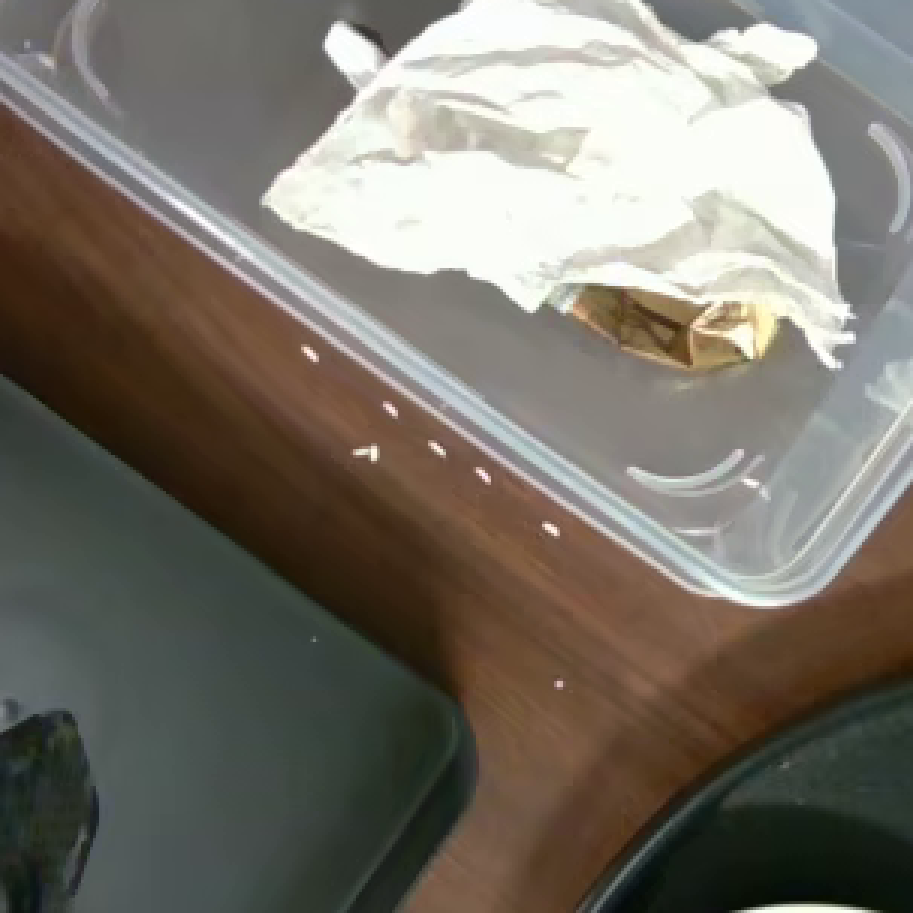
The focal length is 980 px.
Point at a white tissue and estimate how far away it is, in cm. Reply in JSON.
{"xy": [561, 152], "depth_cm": 29.2}
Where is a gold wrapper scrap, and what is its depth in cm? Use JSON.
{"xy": [688, 335], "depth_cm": 29.9}
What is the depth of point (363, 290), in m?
0.33
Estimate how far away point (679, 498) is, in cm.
32.0
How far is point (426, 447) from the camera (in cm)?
32.7
